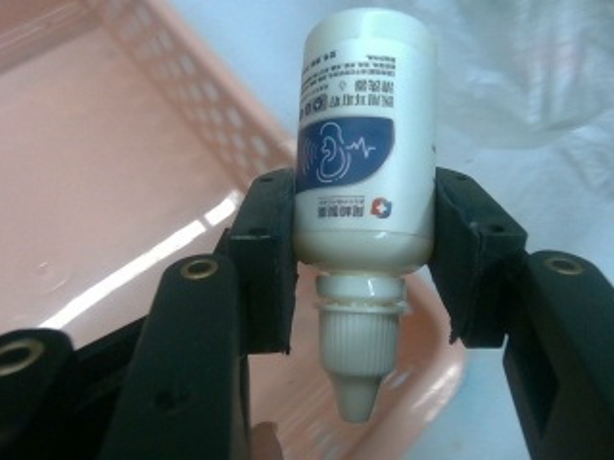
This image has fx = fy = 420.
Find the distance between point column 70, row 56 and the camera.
24.2 centimetres.
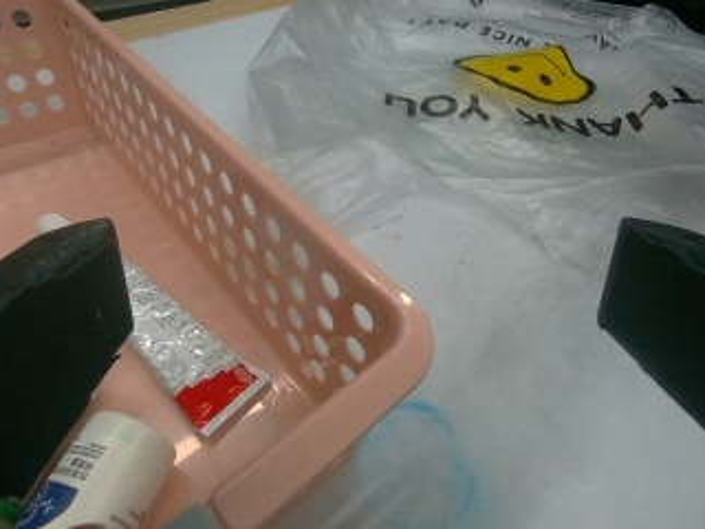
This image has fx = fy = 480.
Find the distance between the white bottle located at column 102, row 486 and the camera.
13.4 centimetres.
